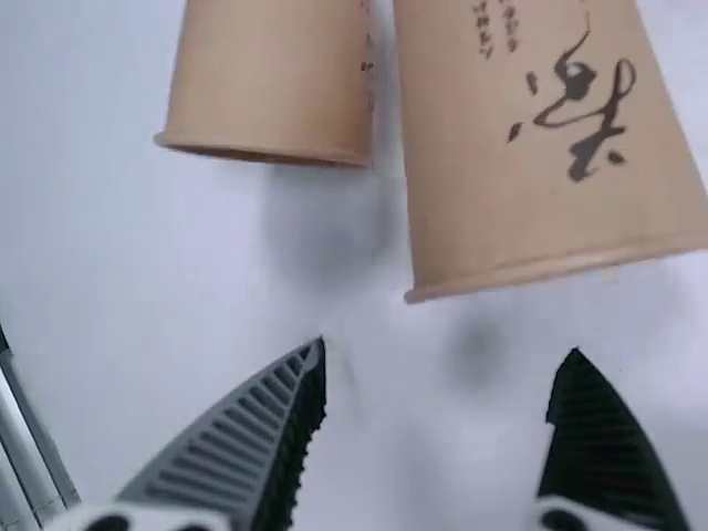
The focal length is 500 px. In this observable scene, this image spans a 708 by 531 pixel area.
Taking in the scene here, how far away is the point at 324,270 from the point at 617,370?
10.6 centimetres

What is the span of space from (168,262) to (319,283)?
92mm

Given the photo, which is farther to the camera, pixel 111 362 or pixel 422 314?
pixel 111 362

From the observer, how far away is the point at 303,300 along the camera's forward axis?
209 millimetres

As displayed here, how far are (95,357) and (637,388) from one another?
0.947ft

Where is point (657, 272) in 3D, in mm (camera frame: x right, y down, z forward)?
(87, 4, 139)

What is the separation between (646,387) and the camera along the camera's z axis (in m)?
0.147

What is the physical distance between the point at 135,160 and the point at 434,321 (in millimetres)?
167

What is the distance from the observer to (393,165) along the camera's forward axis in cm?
17.2

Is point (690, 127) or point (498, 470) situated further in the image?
point (498, 470)

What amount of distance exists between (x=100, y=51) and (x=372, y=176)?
0.526 feet

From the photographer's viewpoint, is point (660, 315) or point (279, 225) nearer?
point (660, 315)

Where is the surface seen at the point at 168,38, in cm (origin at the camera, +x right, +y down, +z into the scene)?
(-7.4, -9.4, 21.6)

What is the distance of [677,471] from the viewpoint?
148 millimetres

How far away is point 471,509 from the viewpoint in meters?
0.190

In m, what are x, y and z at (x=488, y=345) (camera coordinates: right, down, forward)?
(0.049, 0.029, 0.171)

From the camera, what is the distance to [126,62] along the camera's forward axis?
0.235 meters

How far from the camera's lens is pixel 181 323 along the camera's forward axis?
257 millimetres

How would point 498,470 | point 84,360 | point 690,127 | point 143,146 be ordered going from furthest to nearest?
point 84,360 > point 143,146 > point 498,470 > point 690,127

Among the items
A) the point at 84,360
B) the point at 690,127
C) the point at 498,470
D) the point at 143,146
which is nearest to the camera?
the point at 690,127

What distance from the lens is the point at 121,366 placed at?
0.972ft

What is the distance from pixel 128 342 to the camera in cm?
28.7

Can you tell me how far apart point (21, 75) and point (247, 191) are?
0.176 m
